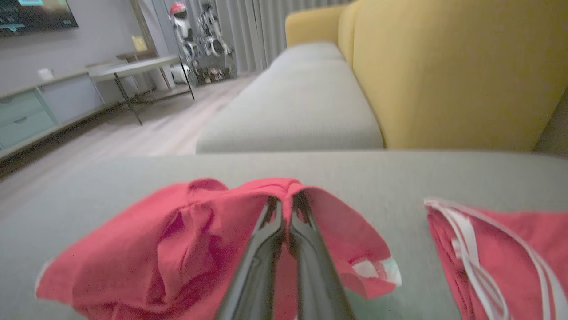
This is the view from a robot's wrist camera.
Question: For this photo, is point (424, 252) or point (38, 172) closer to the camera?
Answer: Point (424, 252).

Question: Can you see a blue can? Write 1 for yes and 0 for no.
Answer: 0

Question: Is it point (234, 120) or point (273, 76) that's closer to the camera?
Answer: Point (234, 120).

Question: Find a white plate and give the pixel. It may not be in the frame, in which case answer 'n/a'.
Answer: n/a

